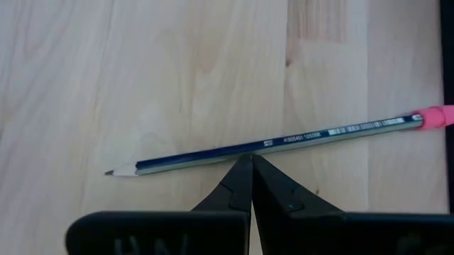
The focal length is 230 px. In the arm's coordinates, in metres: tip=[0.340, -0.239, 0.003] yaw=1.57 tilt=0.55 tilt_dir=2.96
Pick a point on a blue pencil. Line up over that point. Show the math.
Blue pencil: pixel (273, 147)
Going straight down, the gripper lands at: (248, 170)
Offset right in the picture ≈ 0.012 m
Offset up in the picture ≈ 0.011 m
Picture right, in the arm's axes = (cos(yaw), sin(yaw)) = (cos(1.57), sin(1.57)) = (0.001, 1.000)
Picture up, in the arm's axes = (-sin(yaw), cos(yaw)) = (-1.000, 0.001)
Move = offset right · picture right + offset up · picture up = 0.012 · (0.001, 1.000) + 0.011 · (-1.000, 0.001) = (-0.011, 0.012) m
Target = tip + move = (0.340, -0.239) + (-0.011, 0.012) = (0.329, -0.227) m
Distance to move = √((-0.011)² + 0.012²) = 0.016 m
Lined up to begin with (within 0.02 m)? 0.016 < 0.02, so yes
